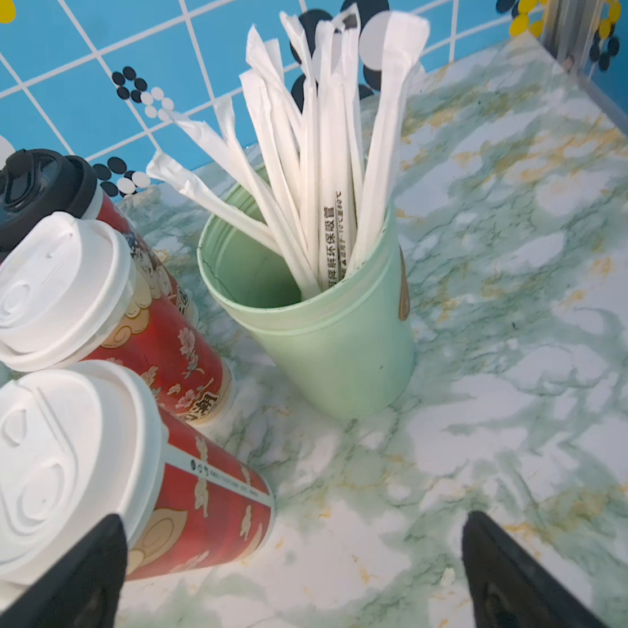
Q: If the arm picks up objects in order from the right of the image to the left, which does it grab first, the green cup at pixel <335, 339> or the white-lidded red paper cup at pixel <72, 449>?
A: the green cup
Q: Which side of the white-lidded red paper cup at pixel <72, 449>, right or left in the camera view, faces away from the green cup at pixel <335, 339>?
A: left
